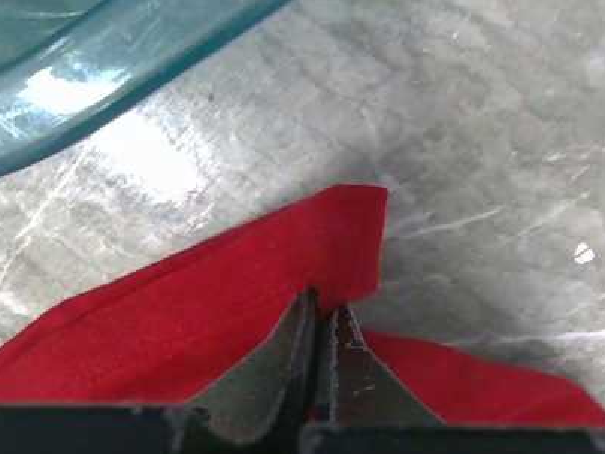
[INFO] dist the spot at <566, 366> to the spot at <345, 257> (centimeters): 9.2
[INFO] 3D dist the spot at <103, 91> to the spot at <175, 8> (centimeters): 1.7
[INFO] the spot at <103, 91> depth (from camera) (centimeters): 9.0
